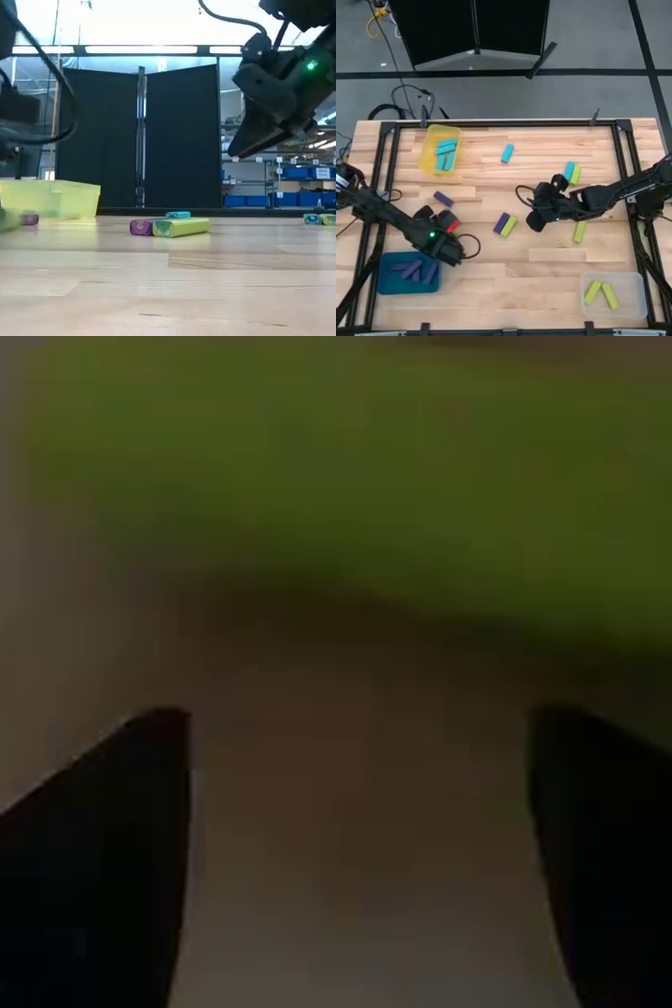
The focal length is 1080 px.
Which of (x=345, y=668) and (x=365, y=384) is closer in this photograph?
(x=365, y=384)

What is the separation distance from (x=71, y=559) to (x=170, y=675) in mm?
19

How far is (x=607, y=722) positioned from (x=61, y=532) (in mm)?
66

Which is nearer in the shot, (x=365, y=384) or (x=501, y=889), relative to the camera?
(x=365, y=384)

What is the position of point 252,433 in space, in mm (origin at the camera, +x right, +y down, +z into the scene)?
(-8, -23, 101)

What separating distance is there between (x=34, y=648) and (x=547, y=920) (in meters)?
0.07

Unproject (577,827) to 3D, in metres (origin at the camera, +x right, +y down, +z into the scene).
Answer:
(0.021, 0.013, 0.096)

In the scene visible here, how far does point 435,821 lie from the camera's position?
4.78 inches

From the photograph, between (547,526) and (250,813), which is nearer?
(547,526)

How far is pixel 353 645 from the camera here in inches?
4.78

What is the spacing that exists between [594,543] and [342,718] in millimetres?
37

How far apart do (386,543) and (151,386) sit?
2.7 cm

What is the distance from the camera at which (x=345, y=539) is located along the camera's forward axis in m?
0.10

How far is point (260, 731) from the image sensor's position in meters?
0.12

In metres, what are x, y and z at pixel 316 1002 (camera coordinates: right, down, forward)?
(-0.003, 0.038, 0.127)

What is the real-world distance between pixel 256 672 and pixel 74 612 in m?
0.02

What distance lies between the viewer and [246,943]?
127 mm

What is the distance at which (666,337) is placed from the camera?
111 millimetres

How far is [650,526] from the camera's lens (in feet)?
0.32

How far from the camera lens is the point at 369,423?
0.328ft

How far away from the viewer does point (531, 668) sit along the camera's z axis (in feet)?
0.39
